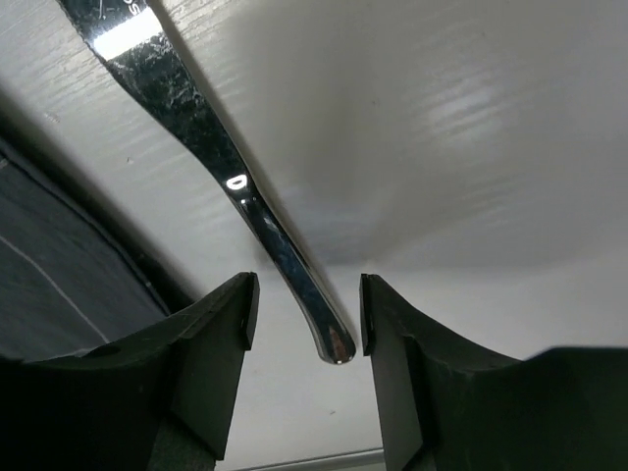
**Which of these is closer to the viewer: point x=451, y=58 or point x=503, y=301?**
Closer: point x=451, y=58

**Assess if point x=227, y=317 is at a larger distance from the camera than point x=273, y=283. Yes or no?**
No.

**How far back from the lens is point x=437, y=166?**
12.7 cm or so.

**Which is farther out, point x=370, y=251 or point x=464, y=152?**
That would be point x=370, y=251.

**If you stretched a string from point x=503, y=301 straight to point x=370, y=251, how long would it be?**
I'd say 6.8 cm.

